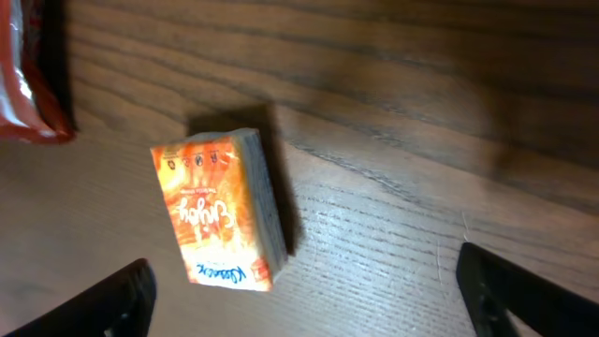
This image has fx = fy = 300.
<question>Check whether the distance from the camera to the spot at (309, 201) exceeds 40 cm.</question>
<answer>no</answer>
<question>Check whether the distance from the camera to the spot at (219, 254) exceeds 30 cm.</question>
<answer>no</answer>
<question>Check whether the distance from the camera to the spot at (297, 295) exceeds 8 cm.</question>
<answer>yes</answer>
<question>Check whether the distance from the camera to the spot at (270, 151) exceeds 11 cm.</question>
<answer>yes</answer>
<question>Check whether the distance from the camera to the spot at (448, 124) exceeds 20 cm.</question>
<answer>no</answer>
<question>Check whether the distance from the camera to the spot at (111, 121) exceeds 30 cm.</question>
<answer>no</answer>
